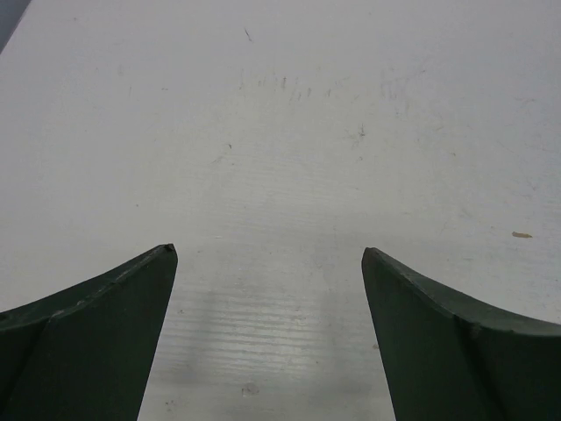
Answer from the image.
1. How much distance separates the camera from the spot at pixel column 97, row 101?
In camera coordinates, the spot at pixel column 97, row 101 has a depth of 10.0 inches.
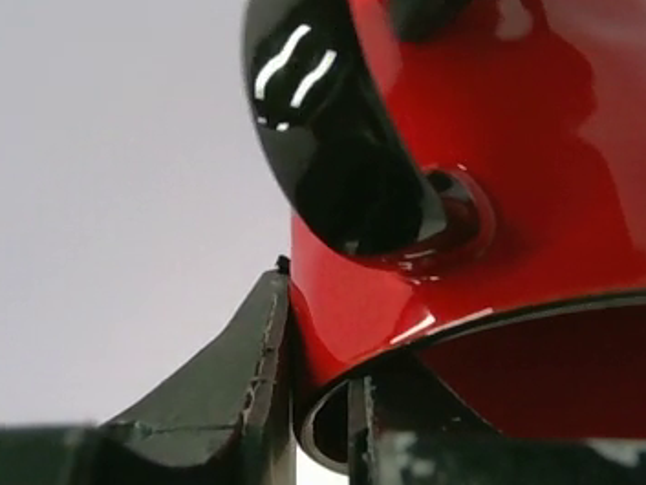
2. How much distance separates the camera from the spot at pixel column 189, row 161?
In camera coordinates, the spot at pixel column 189, row 161 has a depth of 23.4 inches.
